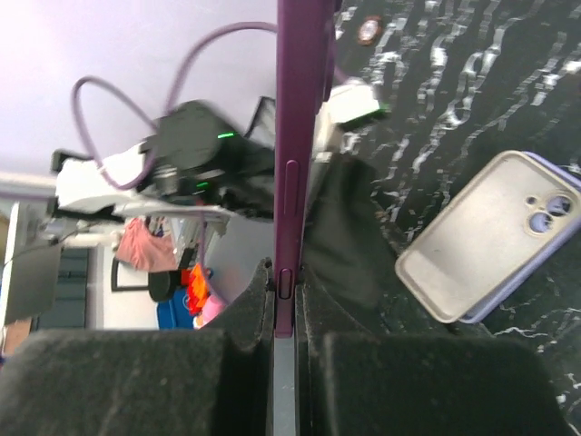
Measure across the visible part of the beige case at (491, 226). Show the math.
Actual size ≈ 16.4 cm
Endpoints: (414, 294), (552, 174)
Apparent size = √((552 - 414)² + (294 - 174)²) = 183 px
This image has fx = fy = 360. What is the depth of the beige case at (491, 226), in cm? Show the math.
Depth = focal length · actual size / apparent size = 360 · 16.4 / 183 = 32.3 cm
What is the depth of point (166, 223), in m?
1.373
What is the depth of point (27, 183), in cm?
67.0
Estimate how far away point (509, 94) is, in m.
0.321
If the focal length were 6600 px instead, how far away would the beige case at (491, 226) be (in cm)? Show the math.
Depth = focal length · actual size / apparent size = 6600 · 16.4 / 183 = 591.5 cm
